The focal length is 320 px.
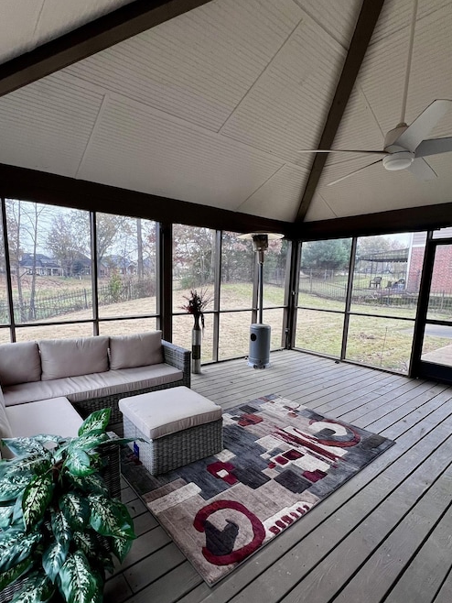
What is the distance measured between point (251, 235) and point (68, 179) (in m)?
2.69

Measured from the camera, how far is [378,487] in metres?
2.49

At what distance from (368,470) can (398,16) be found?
13.0ft

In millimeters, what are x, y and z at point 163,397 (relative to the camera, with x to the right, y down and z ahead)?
(-601, 924, 2963)

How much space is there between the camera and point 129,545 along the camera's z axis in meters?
1.19

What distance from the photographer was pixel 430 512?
2227 millimetres

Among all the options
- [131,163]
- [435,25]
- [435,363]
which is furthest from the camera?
[435,363]

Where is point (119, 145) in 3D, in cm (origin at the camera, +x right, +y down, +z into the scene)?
(-123, -177, 381)

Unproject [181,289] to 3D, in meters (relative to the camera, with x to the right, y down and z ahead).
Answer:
(-0.75, -0.18, 5.34)

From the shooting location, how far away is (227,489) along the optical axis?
237cm

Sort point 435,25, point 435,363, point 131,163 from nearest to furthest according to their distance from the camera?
point 435,25
point 131,163
point 435,363

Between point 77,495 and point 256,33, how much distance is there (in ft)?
12.1

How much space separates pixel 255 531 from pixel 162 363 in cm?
250

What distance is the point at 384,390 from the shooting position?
4663 millimetres

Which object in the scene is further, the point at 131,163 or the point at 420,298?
the point at 420,298

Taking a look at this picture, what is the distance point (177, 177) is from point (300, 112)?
173 cm

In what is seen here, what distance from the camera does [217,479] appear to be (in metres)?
2.49

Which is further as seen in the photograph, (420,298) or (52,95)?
(420,298)

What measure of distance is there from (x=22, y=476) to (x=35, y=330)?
3.30 meters

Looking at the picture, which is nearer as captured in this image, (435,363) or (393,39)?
(393,39)

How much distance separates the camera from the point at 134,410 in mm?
2707

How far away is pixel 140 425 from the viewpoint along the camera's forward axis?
2587 mm

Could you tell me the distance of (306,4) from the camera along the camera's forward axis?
9.71ft
